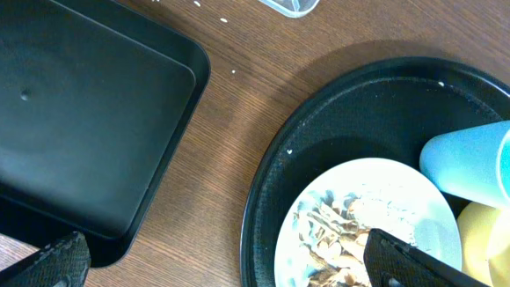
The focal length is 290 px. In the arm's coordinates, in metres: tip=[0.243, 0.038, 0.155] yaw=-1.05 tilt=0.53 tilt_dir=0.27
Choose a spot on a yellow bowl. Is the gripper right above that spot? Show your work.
Yellow bowl: at (484, 220)
Spot straight below the gripper: (201, 192)
Offset right in the image ≈ 0.258 m
Offset up in the image ≈ -0.022 m
Image right, in the arm's axes = (cos(yaw), sin(yaw)) = (cos(-1.05), sin(-1.05)) = (0.498, -0.867)
Image up, in the arm's axes = (-sin(yaw), cos(yaw)) = (0.867, 0.498)
Move = offset right · image right + offset up · image up = 0.258 · (0.498, -0.867) + (-0.022) · (0.867, 0.498) = (0.109, -0.235) m
New position = tip + move = (0.243, 0.038) + (0.109, -0.235) = (0.352, -0.197) m
Distance to move = √(0.109² + (-0.235)²) = 0.259 m
Lined up (within 0.02 m)? 0.259 ≥ 0.02, so no
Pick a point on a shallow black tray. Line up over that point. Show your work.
Shallow black tray: at (76, 81)
Spot straight below the gripper: (201, 192)
Offset right in the image ≈ -0.110 m
Offset up in the image ≈ 0.095 m
Image right, in the arm's axes = (cos(yaw), sin(yaw)) = (cos(-1.05), sin(-1.05)) = (0.498, -0.867)
Image up, in the arm's axes = (-sin(yaw), cos(yaw)) = (0.867, 0.498)
Move = offset right · image right + offset up · image up = -0.110 · (0.498, -0.867) + 0.095 · (0.867, 0.498) = (0.028, 0.143) m
New position = tip + move = (0.243, 0.038) + (0.028, 0.143) = (0.271, 0.181) m
Distance to move = √(0.028² + 0.143²) = 0.146 m
Lined up before the move (within 0.02 m)? 0.146 ≥ 0.02, so no
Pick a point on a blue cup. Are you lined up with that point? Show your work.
Blue cup: at (463, 156)
Spot straight below the gripper: (201, 192)
Offset right in the image ≈ 0.216 m
Offset up in the image ≈ 0.035 m
Image right, in the arm's axes = (cos(yaw), sin(yaw)) = (cos(-1.05), sin(-1.05)) = (0.498, -0.867)
Image up, in the arm's axes = (-sin(yaw), cos(yaw)) = (0.867, 0.498)
Move = offset right · image right + offset up · image up = 0.216 · (0.498, -0.867) + 0.035 · (0.867, 0.498) = (0.138, -0.170) m
New position = tip + move = (0.243, 0.038) + (0.138, -0.170) = (0.381, -0.132) m
Distance to move = √(0.138² + (-0.170)²) = 0.219 m
Lined up (within 0.02 m)? 0.219 ≥ 0.02, so no
